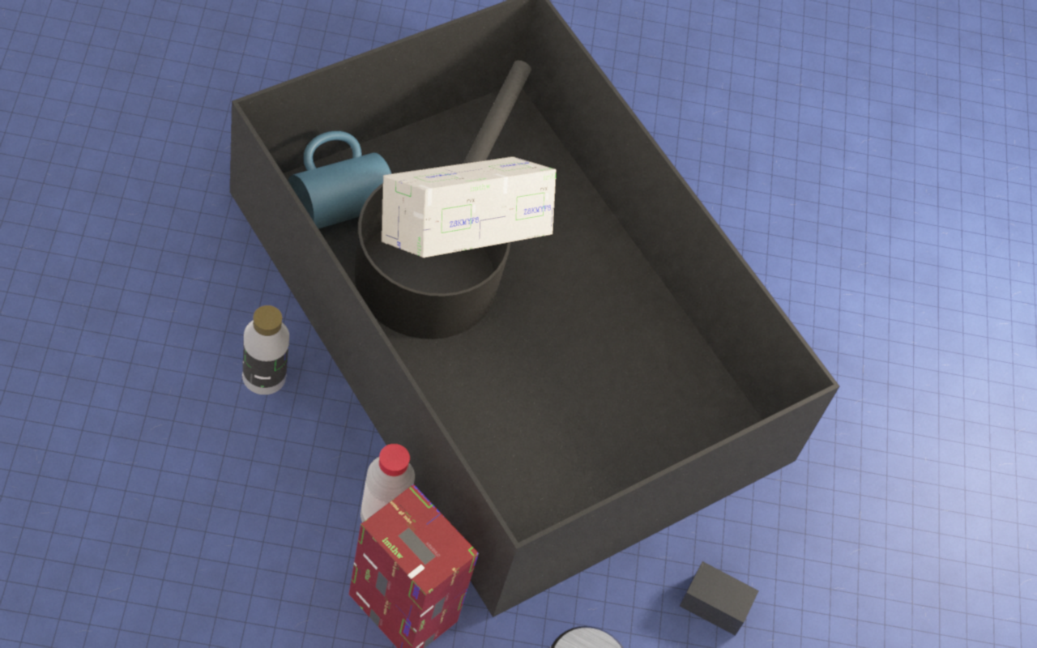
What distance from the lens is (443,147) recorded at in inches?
86.60

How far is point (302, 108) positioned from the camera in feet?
6.752

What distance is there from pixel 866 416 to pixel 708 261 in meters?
0.264

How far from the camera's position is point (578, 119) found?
7.110ft

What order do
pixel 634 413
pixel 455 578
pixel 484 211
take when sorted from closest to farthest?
pixel 455 578 → pixel 484 211 → pixel 634 413

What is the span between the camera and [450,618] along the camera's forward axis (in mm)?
1851

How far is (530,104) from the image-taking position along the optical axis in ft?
7.394

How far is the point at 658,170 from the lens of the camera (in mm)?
2049

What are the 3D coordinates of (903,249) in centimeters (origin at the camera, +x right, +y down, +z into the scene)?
(47.0, -9.1, 222.5)

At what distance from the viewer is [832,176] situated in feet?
7.443

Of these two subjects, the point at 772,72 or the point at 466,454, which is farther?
the point at 772,72

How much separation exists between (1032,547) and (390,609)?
0.735 m

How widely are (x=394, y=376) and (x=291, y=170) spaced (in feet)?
1.291

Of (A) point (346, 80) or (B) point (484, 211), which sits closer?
(B) point (484, 211)

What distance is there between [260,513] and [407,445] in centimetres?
17.1

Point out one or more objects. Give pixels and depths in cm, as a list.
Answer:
- bottle [265, 351]: 191.6 cm

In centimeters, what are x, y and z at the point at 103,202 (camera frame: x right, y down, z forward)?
(-47.6, -13.9, 209.0)

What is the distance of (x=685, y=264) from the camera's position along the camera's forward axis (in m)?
2.078
